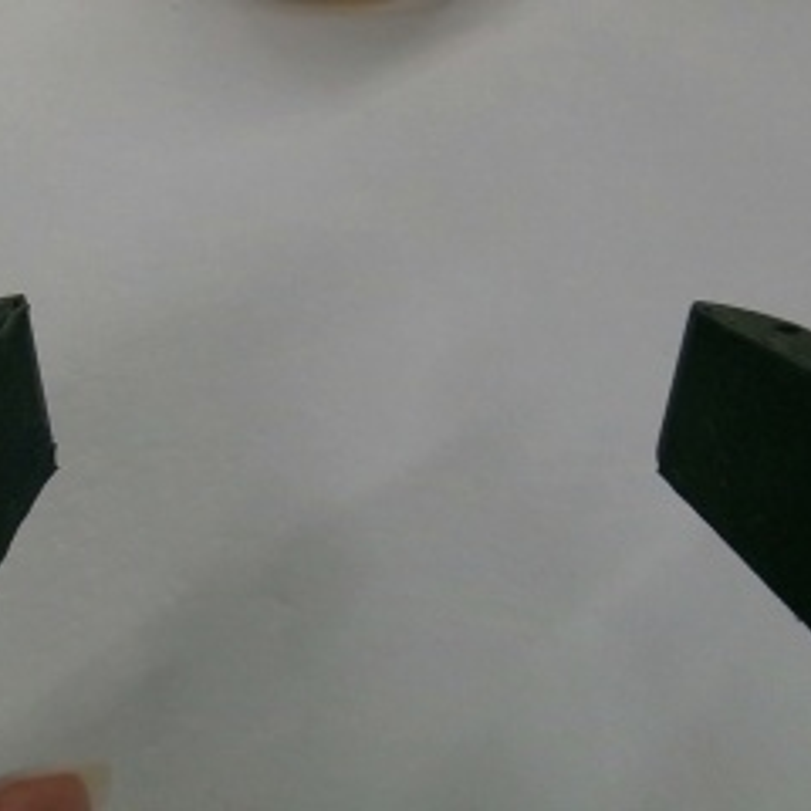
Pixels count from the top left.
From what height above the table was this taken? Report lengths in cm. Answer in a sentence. The camera is at 13.9 cm.
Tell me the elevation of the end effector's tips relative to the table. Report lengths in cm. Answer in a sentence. The drop is 4.9 cm.
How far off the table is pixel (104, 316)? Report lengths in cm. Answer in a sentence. It's 0.0 cm up.
